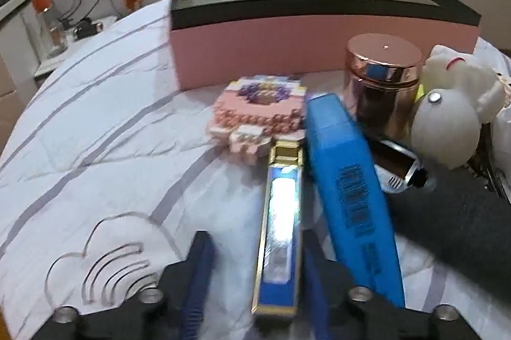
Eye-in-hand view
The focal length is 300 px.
I need to know which is nearer the camera, the blue case near (348, 194) or the striped bedspread near (92, 146).
Answer:
The blue case
How wide must the gripper open to fit around the slim long box near (280, 227) in mm?
Answer:
15 mm
